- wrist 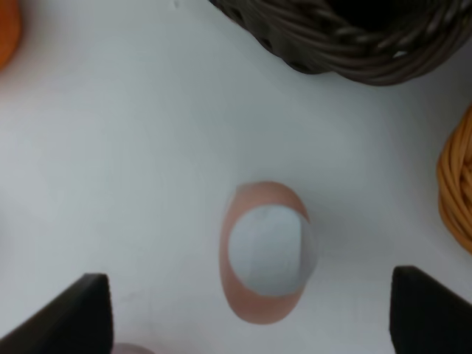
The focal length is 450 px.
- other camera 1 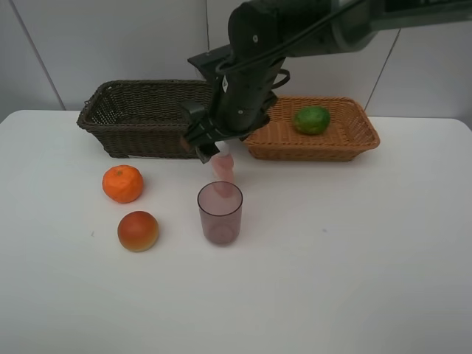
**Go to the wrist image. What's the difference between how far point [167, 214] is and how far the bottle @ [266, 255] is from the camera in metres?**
0.100 m

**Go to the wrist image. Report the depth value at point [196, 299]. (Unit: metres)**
0.257 m

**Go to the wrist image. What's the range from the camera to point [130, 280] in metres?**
0.252 m

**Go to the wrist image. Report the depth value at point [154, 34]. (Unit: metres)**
0.252 m

